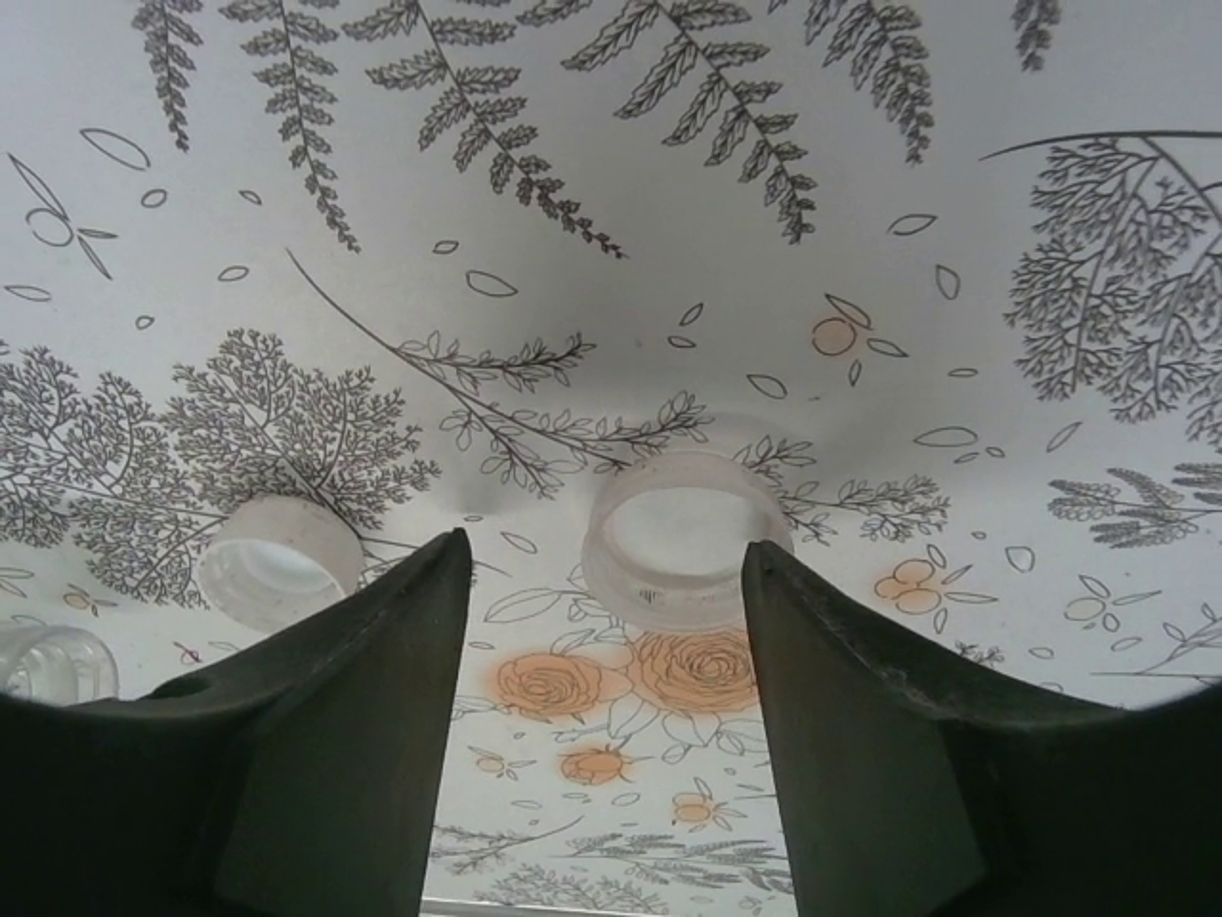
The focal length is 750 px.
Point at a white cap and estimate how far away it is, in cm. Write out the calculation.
Pixel: (281, 558)
Endpoints: (204, 595), (344, 525)
Span in pixels = √((344 − 204)² + (595 − 525)²) = 157 px
True span ≈ 3.2 cm
Depth = focal length × true span ÷ span in pixels = 750 × 3.2 ÷ 157 = 15.3 cm
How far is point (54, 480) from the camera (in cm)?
15.7
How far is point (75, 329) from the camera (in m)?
0.134
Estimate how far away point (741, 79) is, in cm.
10.4
